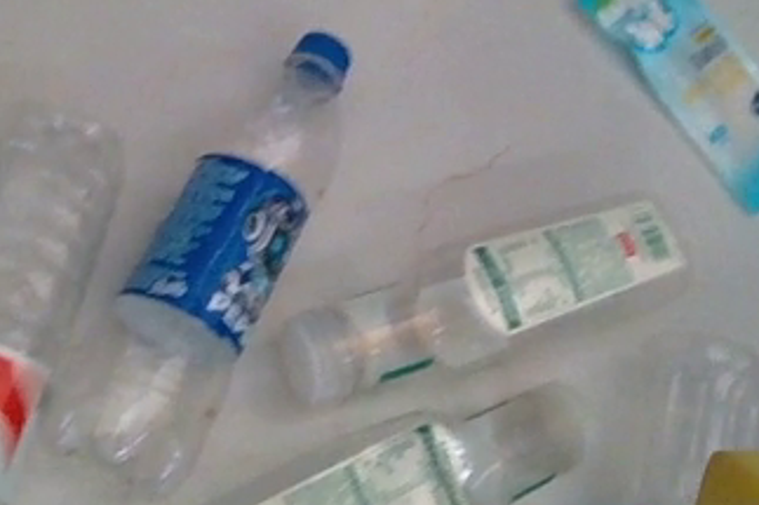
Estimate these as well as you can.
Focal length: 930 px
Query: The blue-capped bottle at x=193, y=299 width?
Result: Roughly 54 millimetres
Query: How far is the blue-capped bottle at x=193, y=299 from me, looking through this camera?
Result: Roughly 369 millimetres
